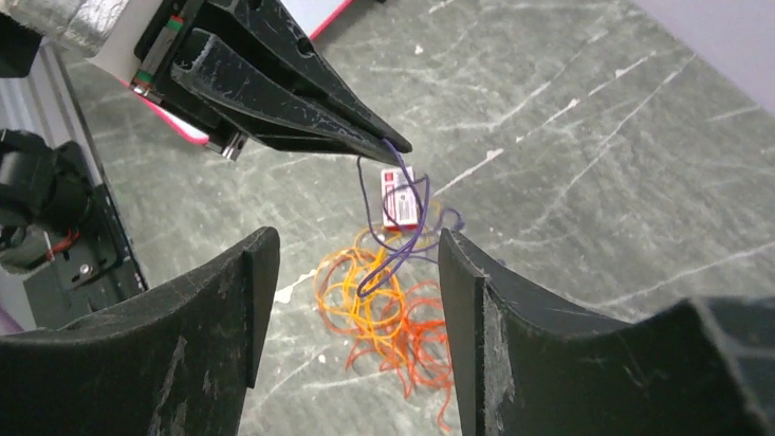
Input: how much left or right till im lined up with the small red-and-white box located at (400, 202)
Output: 0.032 meters to the right
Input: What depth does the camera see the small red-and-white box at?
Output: 0.514 meters
